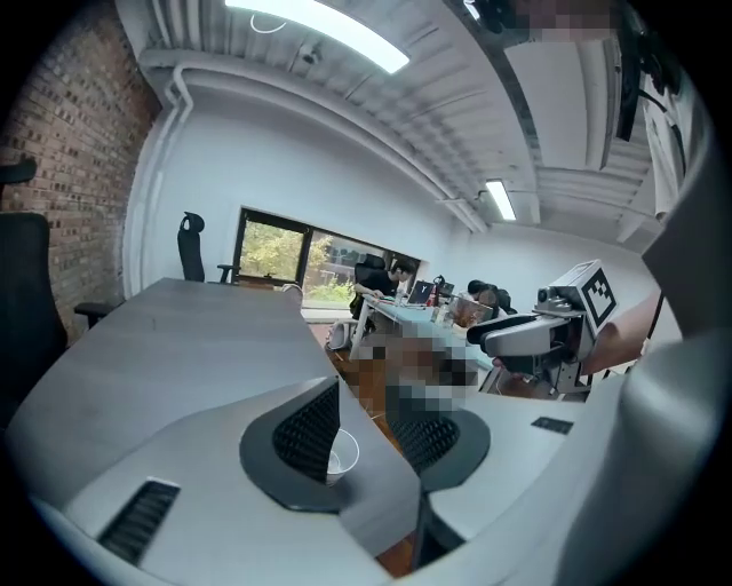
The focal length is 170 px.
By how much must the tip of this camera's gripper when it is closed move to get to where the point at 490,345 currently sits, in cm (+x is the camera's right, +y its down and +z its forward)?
(12.2, 0.2, 3.9)

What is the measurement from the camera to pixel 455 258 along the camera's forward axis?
12.209 ft

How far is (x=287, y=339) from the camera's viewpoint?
553 mm

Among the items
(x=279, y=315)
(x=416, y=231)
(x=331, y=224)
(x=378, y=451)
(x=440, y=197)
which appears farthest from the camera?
(x=416, y=231)

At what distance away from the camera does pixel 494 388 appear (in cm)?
162.0

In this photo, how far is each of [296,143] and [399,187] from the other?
1.641 metres

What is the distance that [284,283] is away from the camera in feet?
6.734

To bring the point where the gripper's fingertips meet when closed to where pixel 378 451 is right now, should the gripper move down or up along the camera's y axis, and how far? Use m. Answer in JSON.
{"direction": "down", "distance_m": 0.247}

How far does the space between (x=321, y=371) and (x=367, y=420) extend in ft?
0.613

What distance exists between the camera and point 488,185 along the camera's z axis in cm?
156.0

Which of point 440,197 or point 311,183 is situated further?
point 440,197

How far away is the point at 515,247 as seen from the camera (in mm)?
2812

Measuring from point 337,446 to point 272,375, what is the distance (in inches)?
9.00

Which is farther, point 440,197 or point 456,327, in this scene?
point 440,197

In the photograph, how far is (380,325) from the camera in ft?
5.440

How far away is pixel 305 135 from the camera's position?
1514 millimetres

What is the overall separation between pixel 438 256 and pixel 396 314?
2979 millimetres

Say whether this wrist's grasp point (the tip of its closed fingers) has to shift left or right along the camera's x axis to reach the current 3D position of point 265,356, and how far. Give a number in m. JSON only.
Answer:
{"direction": "left", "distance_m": 0.281}

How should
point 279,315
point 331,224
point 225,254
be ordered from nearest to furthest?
point 279,315 → point 225,254 → point 331,224

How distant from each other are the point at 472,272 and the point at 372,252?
2.417 m

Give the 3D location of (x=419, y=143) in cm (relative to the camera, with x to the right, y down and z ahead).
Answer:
(78.3, -206.5, 191.0)

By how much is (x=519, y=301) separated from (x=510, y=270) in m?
0.653

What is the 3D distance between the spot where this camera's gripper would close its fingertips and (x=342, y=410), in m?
0.316

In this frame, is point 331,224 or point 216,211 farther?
point 331,224

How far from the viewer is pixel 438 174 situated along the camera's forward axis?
1.940m

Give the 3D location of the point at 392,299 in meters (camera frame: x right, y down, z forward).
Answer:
(0.269, 0.073, 1.545)

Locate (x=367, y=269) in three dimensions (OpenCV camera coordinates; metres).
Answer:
(0.052, -0.247, 1.939)
